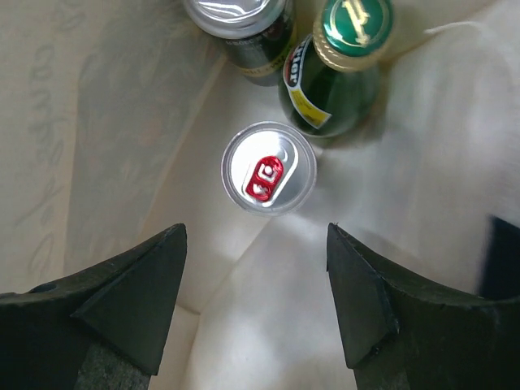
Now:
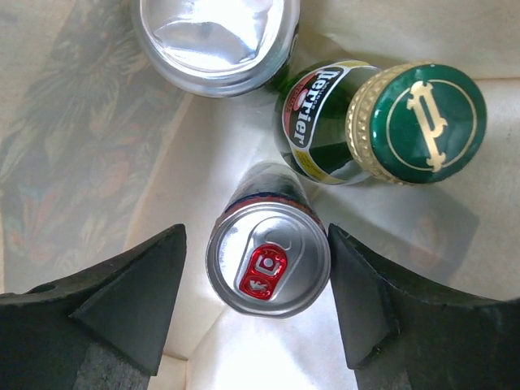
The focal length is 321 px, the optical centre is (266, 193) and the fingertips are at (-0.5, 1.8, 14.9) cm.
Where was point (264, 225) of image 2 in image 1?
[266, 142]
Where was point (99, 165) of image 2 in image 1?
[140, 112]
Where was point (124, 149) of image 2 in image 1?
[160, 107]
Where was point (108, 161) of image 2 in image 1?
[147, 112]
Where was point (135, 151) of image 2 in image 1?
[167, 113]
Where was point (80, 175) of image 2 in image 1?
[127, 113]
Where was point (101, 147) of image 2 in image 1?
[143, 96]
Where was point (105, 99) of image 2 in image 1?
[151, 53]
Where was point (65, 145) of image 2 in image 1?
[121, 81]
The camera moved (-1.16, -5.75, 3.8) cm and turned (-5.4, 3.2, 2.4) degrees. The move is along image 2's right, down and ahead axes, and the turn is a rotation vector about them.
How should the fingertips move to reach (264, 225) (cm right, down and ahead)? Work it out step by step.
Same point in image 1: (266, 142)
Lens distortion: small
With the camera's turn undone = (266, 142) rotated by (5.4, -3.2, -2.4) degrees = (245, 111)
Shift in y = 111 - 225 = -114 px
Pixels from centre = 111 - 193 = -82 px
Depth = (focal length * move down - pixels from centre * move ahead) / shift = (321 * (-5.75) - (-82) * 3.8) / (-114) = (-1845.75 - (-311.6)) / (-114) = -1534.15 / (-114) = 13.5 cm
Right of the camera = (x - centre x) * depth / focal length = (264 - 266) * 13.5 / 321 = -0.1 cm
Down from the camera = (y - centre y) * depth / focal length = (225 - 193) * 13.5 / 321 = 1.3 cm
From the fingertips = (right, down, depth) - fingertips = (-0.1, 1.3, 13.5) - (-0.5, 1.8, 14.9) = (0.4, -0.5, -1.4) cm
Would closing now pinch that exact spot? maybe
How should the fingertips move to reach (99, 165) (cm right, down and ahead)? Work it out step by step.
Same point in image 1: (140, 112)
Lens distortion: small
With the camera's turn undone = (140, 112) rotated by (5.4, -3.2, -2.4) degrees = (111, 83)
Shift in y = 83 - 165 = -82 px
Pixels from centre = 83 - 193 = -110 px
Depth = (focal length * move down - pixels from centre * move ahead) / shift = (321 * (-5.75) - (-110) * 3.8) / (-82) = (-1845.75 - (-418)) / (-82) = -1427.75 / (-82) = 17.4 cm
Right of the camera = (x - centre x) * depth / focal length = (99 - 266) * 17.4 / 321 = -9.1 cm
Down from the camera = (y - centre y) * depth / focal length = (165 - 193) * 17.4 / 321 = -1.5 cm
From the fingertips = (right, down, depth) - fingertips = (-9.1, -1.5, 17.4) - (-0.5, 1.8, 14.9) = (-8.6, -3.3, 2.5) cm
Would closing now pinch that exact spot? no
